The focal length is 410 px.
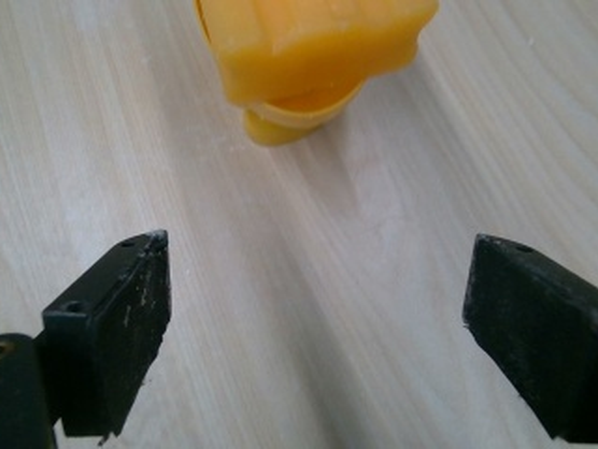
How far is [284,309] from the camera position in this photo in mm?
183

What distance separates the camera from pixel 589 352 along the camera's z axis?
66 mm

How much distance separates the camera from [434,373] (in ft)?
0.584

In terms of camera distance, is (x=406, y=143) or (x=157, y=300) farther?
(x=406, y=143)

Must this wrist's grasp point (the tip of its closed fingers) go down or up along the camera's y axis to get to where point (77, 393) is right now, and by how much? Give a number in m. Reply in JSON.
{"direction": "down", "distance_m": 0.021}

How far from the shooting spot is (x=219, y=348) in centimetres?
17.6

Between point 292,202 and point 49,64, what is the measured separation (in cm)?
15.4

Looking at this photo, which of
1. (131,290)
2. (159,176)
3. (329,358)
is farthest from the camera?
(159,176)

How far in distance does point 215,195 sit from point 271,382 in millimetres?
90

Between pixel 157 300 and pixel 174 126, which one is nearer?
pixel 157 300

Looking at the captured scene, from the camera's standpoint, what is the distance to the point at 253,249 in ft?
0.622

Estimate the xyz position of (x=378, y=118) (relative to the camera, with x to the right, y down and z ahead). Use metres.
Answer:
(0.041, -0.055, 0.212)

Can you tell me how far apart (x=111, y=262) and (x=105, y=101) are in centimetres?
16.3

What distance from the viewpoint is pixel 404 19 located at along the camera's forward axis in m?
0.127

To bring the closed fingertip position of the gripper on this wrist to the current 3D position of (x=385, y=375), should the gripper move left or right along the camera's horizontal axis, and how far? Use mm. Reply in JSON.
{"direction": "right", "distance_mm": 34}

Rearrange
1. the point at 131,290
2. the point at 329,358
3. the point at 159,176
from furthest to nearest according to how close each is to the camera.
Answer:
the point at 159,176 → the point at 329,358 → the point at 131,290

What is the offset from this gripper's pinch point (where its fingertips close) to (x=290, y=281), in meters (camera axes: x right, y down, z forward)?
(-0.007, 0.020, 0.074)

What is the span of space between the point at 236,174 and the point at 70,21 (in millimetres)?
136

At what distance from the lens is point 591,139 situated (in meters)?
0.215

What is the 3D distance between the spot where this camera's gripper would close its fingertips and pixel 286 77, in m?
0.059

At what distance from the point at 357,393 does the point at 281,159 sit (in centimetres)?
11.4

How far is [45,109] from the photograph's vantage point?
20.6 centimetres

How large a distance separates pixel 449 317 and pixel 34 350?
167 mm

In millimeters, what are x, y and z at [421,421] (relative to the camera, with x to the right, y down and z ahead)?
(51, 83, 172)

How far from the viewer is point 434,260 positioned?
0.193 metres

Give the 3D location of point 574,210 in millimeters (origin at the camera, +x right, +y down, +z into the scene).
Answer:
(134, -7, 203)
